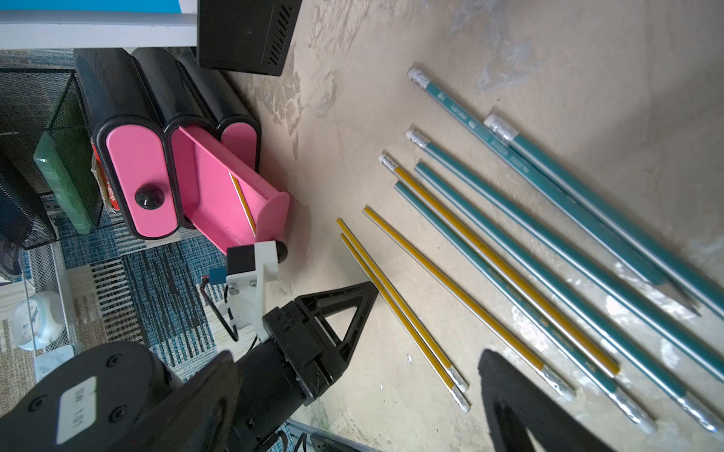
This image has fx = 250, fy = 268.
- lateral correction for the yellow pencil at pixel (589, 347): Right
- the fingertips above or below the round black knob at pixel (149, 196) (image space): Below
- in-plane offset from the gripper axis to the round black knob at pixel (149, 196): Left by 276 mm, down by 31 mm
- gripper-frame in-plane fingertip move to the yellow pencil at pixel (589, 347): Right by 124 mm, down by 29 mm
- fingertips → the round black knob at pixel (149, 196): 372 mm
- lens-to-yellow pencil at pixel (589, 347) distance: 137 mm
